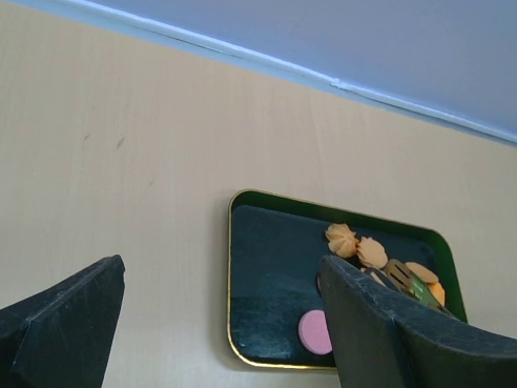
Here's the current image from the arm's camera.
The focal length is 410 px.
Nudging the orange cookie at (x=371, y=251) so it sits nearer the image's vertical centre line means moving it which way, left or right?

left

Which side of the frame should the arm head for if it wants to avoid the orange cookie: left or right?

left

